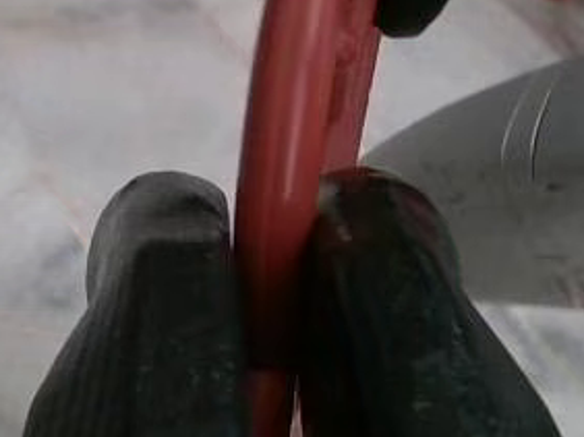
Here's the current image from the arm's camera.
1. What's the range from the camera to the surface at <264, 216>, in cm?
about 7.9 centimetres
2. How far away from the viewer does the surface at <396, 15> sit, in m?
about 0.129 metres
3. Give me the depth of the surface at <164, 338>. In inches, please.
about 2.5 inches
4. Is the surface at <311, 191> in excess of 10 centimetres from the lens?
no
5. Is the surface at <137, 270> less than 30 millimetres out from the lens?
no
